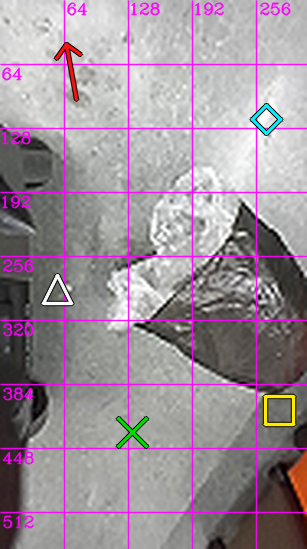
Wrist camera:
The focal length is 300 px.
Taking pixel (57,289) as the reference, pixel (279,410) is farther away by one hundred ninety-seven millimetres.
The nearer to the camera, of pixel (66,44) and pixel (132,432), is pixel (66,44).
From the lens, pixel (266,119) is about five hundred sixty-seven millimetres away.
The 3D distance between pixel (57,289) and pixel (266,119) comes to five hundred fifty-nine millimetres.
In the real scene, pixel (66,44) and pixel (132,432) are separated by nine hundred fifty-nine millimetres, point to point.
